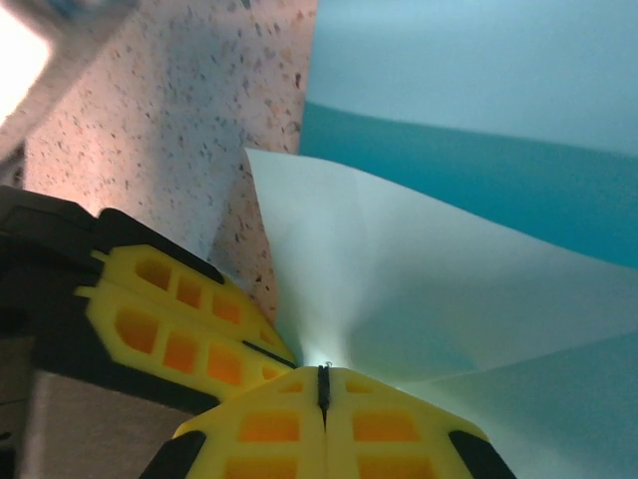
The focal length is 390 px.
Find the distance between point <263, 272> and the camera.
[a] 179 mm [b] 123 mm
[b] 123 mm
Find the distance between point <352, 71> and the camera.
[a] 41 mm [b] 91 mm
[b] 91 mm
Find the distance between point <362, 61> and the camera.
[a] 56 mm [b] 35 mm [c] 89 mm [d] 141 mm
[c] 89 mm
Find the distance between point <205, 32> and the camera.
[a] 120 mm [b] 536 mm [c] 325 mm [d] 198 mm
[a] 120 mm
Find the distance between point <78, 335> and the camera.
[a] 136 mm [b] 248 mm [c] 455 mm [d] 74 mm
[d] 74 mm
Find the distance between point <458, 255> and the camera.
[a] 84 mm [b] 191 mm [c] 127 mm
[a] 84 mm
